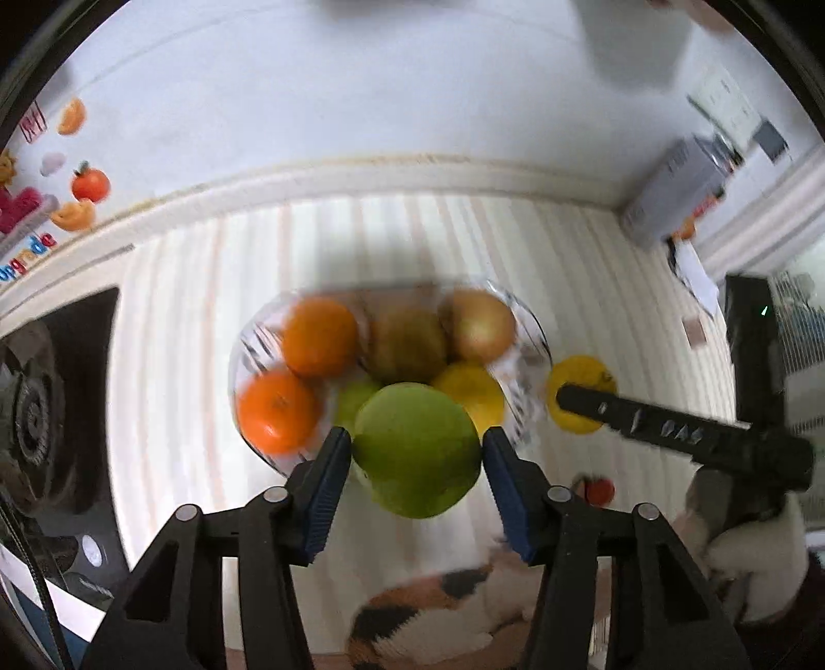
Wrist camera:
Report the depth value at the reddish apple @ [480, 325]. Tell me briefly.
241 mm, roughly.
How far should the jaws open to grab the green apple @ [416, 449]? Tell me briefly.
Just about 43 mm.
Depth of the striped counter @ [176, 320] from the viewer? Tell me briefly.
The depth is 260 mm.
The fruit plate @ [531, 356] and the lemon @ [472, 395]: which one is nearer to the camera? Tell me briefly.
The lemon is the nearer one.
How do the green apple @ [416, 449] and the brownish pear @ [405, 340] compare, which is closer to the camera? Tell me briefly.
I'd say the green apple.
